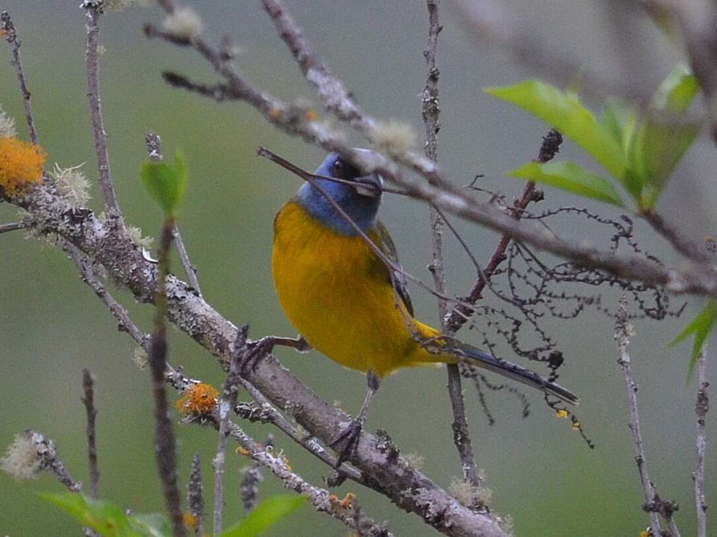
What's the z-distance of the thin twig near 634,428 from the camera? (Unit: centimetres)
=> 57.0 cm from the camera.
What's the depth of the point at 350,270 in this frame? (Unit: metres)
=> Its depth is about 0.756 m.
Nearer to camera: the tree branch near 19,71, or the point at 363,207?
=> That would be the tree branch near 19,71.
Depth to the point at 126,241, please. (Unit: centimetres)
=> Around 60.2 cm.
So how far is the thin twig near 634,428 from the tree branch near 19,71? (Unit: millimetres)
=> Best guess: 286 mm.
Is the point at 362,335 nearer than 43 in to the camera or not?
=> Yes.
